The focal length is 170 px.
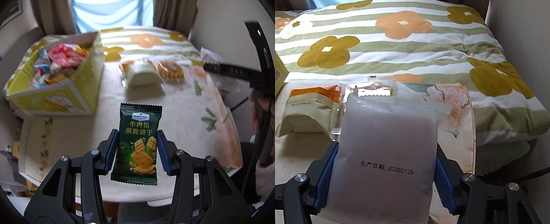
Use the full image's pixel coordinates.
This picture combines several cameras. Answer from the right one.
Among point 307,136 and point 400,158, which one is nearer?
point 400,158

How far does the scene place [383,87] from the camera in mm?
254

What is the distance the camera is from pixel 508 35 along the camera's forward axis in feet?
2.549

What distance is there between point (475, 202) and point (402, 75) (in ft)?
1.426

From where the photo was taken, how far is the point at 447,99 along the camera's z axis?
0.873ft

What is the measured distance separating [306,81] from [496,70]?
0.542 m

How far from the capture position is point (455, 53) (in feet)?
1.943

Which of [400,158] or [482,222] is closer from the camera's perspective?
[482,222]

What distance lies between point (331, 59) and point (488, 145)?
62.4 cm

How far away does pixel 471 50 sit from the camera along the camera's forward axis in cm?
60.1

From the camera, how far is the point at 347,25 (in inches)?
27.54

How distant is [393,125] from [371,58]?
53.8 centimetres

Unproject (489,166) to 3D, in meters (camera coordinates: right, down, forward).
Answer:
(0.259, 0.177, 0.484)

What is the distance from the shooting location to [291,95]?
0.214 m

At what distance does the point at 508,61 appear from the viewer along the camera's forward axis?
31.73 inches

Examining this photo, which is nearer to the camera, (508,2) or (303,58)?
(303,58)

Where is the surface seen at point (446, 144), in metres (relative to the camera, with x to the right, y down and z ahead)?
(0.048, 0.045, 0.228)

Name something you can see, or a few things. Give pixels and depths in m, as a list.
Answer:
- bench (296, 156): 0.200 m
- puffed packet (308, 112): 0.192 m
- bed (410, 45): 0.622 m
